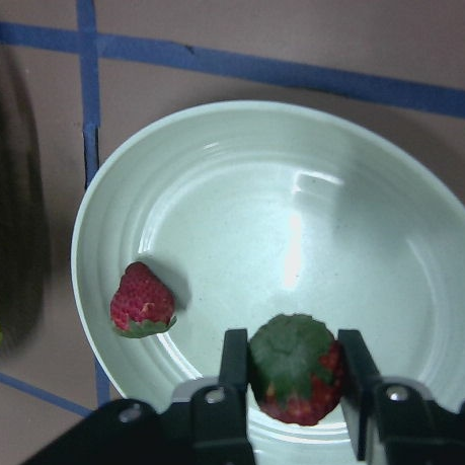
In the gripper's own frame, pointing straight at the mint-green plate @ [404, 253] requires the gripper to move up.
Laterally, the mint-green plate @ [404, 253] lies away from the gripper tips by 4 centimeters right.
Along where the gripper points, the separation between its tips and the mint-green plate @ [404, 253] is 4 centimeters.
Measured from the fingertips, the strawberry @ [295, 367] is 3 centimeters away.
